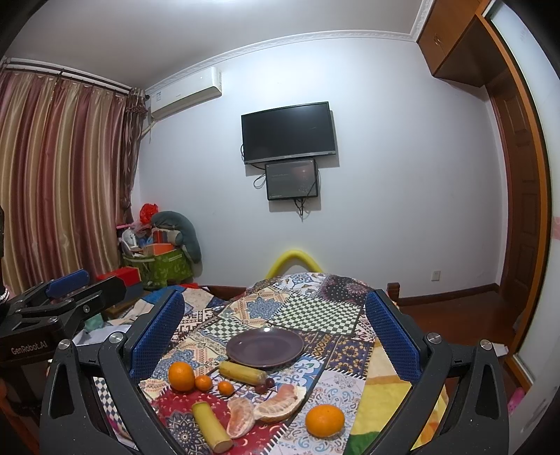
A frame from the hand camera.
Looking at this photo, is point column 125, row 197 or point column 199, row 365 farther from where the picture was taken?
Point column 125, row 197 is the farther one.
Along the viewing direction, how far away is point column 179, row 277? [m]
Around 1.77 m.
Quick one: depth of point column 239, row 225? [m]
1.82 m from the camera.
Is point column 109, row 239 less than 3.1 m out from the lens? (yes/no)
yes
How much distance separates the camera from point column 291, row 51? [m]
1.45 m, roughly.
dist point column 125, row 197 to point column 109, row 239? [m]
My estimate is 0.53 m.
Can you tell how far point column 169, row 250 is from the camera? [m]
Estimated at 1.74 m.
